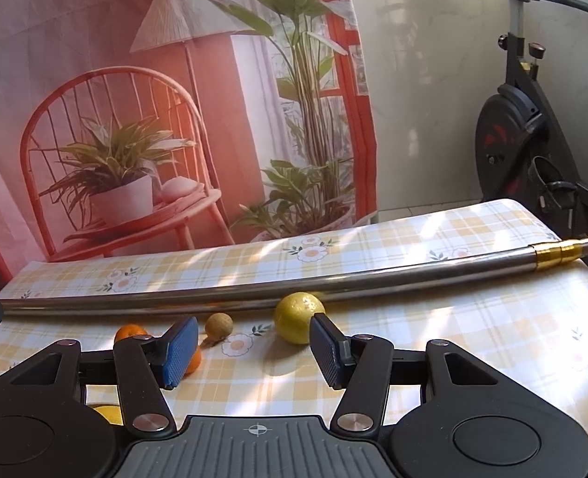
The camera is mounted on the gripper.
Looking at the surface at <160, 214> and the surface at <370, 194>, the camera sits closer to the surface at <160, 214>.
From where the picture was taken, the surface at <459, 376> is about 77 millimeters away.
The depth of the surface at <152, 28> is 564 millimeters.
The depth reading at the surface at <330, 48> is 803 millimeters.
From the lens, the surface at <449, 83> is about 1188 millimeters away.
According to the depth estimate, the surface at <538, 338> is 252 millimeters from the camera.
